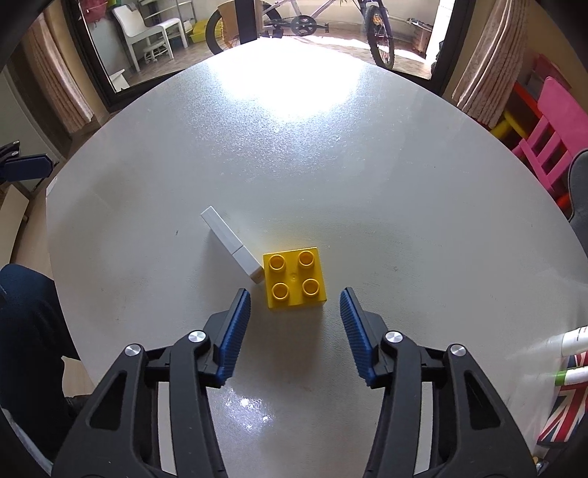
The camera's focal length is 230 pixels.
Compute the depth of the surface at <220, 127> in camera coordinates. 20.6cm
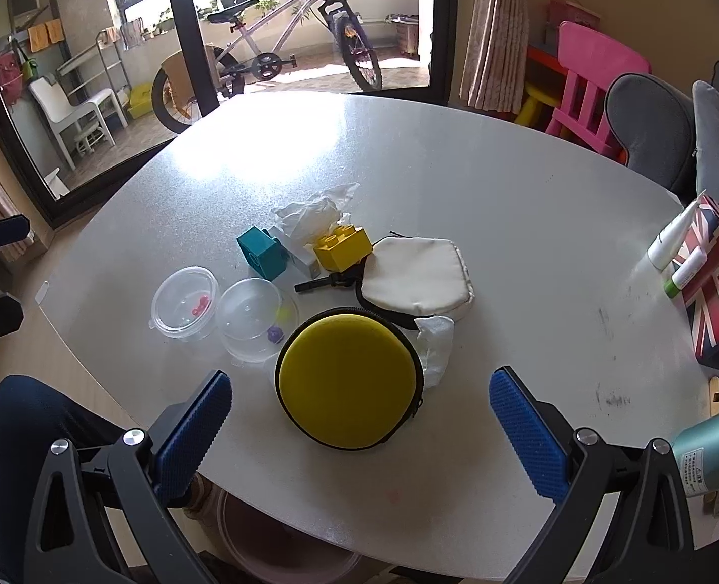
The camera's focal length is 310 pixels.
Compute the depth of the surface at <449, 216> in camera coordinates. 27.2cm
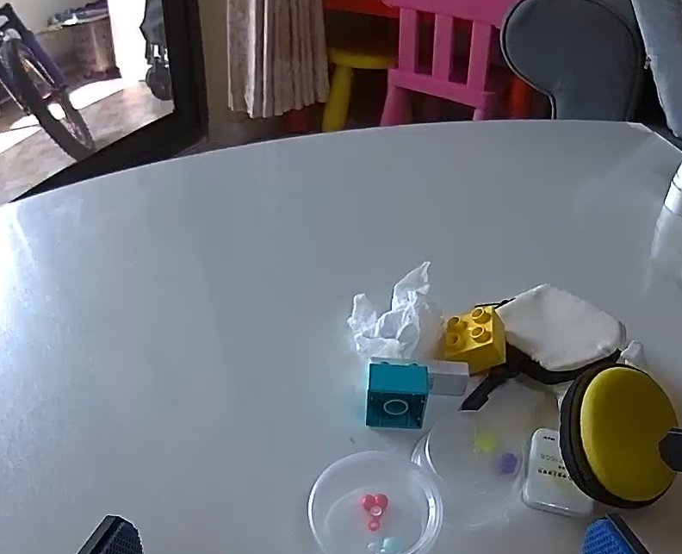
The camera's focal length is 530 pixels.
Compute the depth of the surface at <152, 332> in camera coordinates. 34.2cm
